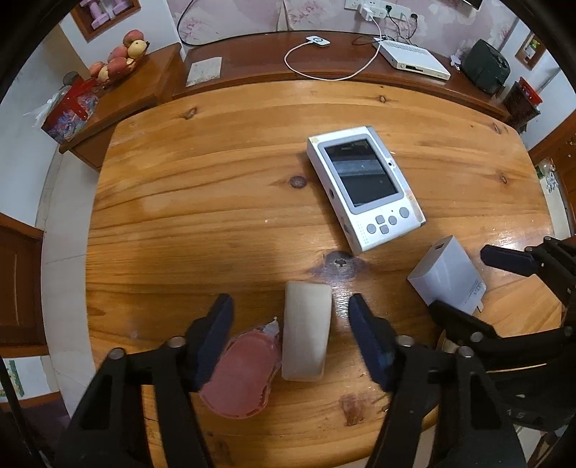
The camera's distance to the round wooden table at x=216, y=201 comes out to 16 cm.
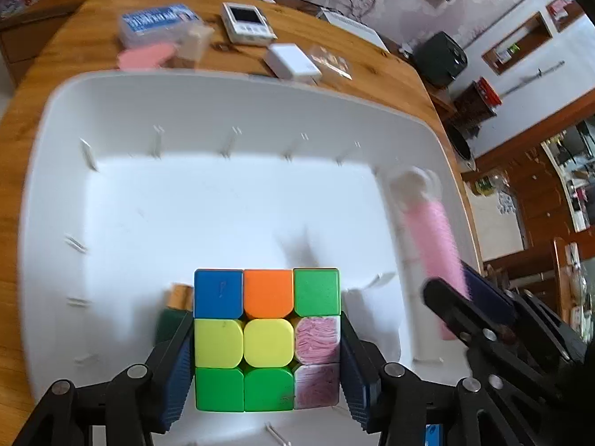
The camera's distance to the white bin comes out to 10 cm.
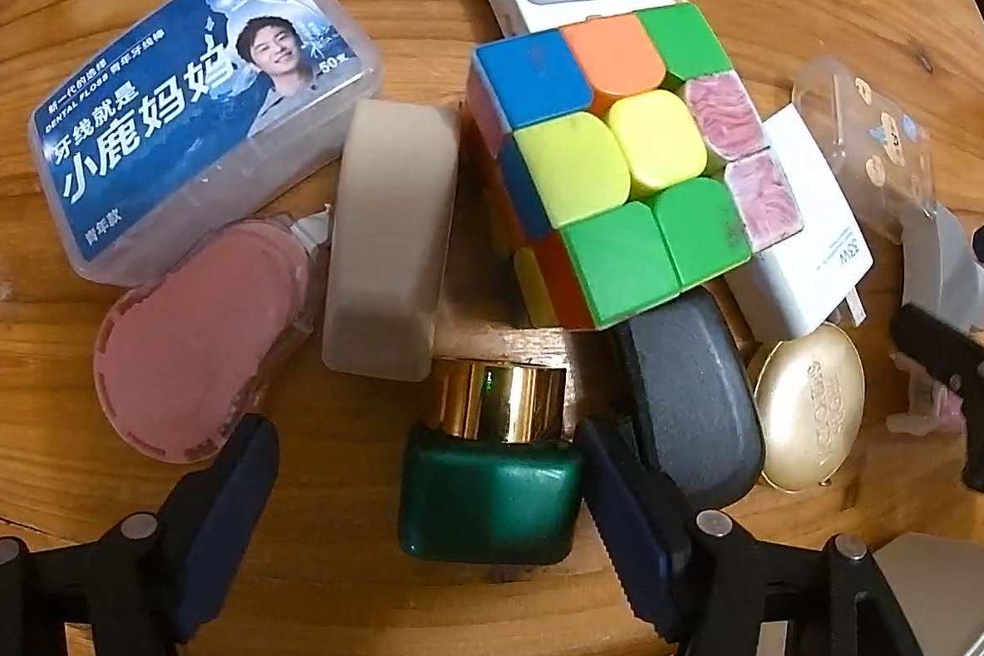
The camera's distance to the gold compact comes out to 11 cm.
